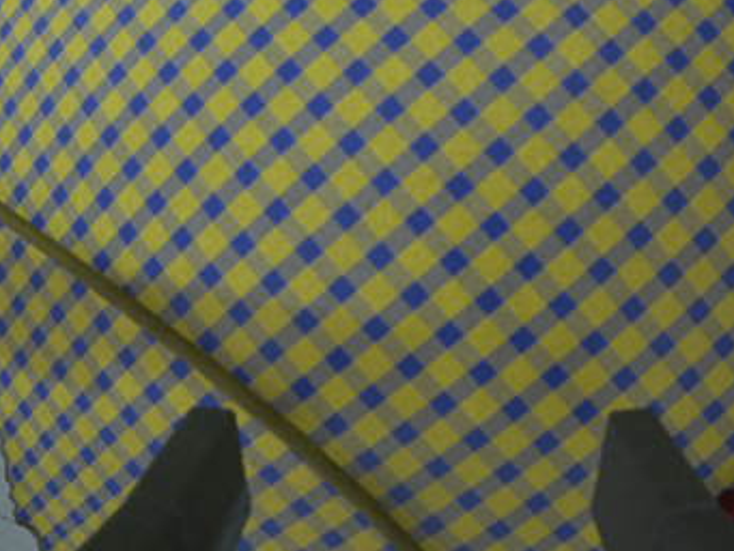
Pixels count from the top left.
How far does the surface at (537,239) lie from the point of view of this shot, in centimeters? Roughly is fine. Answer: 11
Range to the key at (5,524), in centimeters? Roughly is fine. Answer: 14
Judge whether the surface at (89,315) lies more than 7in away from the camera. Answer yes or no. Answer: No
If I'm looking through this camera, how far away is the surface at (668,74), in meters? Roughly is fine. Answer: 0.10
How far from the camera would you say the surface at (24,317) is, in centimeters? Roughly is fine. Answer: 14
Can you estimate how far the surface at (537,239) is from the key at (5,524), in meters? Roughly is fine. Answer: 0.18
